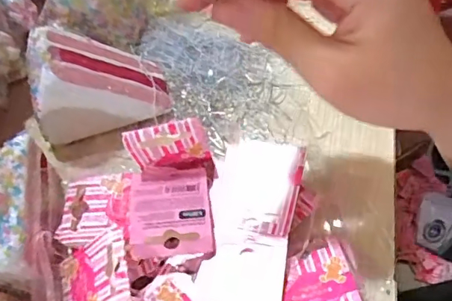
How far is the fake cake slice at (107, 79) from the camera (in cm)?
31.7
